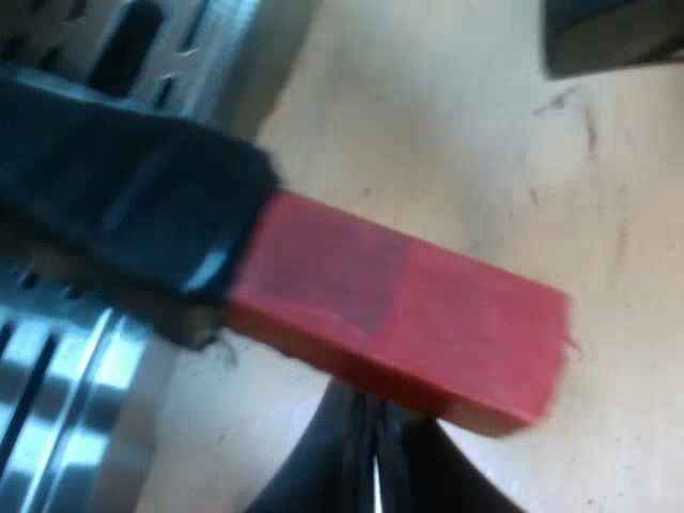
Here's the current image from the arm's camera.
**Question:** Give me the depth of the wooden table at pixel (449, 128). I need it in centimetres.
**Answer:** ~34.4 cm

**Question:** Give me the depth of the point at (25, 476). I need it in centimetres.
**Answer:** ~20.1 cm

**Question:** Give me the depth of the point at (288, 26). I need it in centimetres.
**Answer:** ~33.6 cm

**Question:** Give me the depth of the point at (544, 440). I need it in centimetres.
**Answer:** ~28.6 cm

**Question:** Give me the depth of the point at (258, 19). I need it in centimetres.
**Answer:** ~28.8 cm

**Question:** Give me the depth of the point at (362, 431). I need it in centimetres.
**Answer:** ~9.5 cm

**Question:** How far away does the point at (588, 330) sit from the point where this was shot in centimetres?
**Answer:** ~30.9 cm

